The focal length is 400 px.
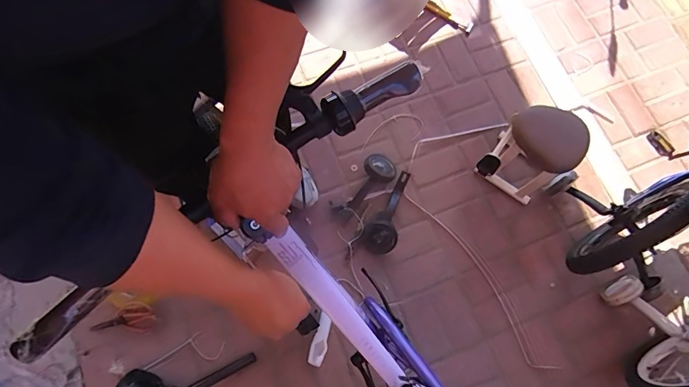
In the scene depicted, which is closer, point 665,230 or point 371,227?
point 665,230

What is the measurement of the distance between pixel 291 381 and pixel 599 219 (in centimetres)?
107.1

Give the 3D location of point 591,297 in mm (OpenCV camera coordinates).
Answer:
(755, 318, 1200)

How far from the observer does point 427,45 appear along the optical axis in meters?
1.50

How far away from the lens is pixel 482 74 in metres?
1.47

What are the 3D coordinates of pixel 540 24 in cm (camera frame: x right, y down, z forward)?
(75.9, -65.4, 152.1)

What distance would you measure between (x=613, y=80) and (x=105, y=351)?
1943 mm

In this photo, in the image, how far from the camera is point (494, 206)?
133.0 centimetres

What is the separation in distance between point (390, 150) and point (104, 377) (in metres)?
1.08

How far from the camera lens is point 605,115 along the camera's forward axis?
1.42 meters

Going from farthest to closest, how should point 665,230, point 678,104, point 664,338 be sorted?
1. point 678,104
2. point 664,338
3. point 665,230

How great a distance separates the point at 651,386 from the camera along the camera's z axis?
97.5cm

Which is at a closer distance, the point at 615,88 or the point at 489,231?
the point at 489,231

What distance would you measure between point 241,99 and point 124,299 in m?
1.01

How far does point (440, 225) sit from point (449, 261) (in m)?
0.12

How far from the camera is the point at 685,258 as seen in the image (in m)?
1.25

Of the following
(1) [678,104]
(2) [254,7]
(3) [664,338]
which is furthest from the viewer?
(1) [678,104]

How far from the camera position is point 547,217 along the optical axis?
1302 mm

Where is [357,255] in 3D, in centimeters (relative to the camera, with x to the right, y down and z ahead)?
(4.1, 19.1, 123.8)

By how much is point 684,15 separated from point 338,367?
1.91m

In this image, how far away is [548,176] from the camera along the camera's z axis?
1235 millimetres

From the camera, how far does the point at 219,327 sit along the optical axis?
118.4cm

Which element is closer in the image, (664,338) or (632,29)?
(664,338)
